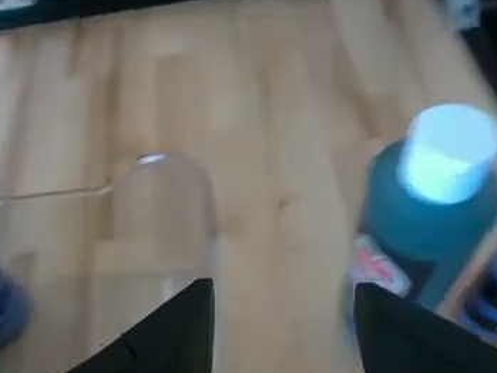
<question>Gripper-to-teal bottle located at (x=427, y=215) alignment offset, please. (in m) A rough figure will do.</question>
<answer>Right by 0.05 metres and up by 0.00 metres.</answer>
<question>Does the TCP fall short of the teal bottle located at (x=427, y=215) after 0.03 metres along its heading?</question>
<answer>Yes.</answer>
